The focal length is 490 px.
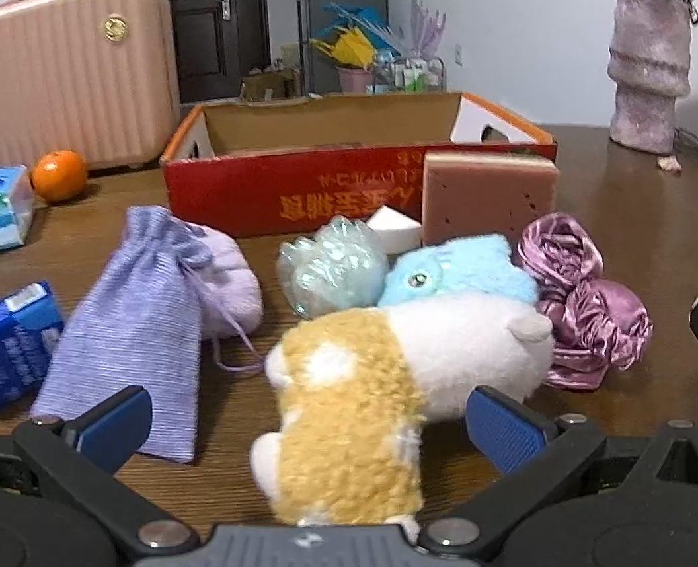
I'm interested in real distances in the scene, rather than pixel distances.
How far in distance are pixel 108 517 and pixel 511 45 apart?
1.67m

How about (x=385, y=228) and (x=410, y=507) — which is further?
(x=385, y=228)

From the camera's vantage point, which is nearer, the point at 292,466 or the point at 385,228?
the point at 292,466

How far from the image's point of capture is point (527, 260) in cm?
28.5

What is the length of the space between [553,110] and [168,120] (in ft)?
3.65

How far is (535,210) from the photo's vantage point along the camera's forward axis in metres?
0.35

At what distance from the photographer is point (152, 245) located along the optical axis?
0.816ft

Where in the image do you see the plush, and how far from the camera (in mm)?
(379, 380), 180 mm

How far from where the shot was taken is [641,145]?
628 millimetres

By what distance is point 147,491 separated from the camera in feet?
0.63

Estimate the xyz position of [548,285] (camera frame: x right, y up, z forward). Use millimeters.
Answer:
(119, -2, 276)

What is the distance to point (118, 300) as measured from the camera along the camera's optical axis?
0.23m

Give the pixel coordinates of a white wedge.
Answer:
(392, 226)

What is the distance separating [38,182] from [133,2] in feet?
0.74

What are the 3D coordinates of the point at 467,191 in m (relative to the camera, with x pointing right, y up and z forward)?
(0.085, 0.065, 0.342)

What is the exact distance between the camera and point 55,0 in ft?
1.36

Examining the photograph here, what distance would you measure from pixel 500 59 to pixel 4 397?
5.529 ft

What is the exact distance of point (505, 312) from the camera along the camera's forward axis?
18.9cm

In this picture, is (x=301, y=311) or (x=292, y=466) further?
(x=301, y=311)
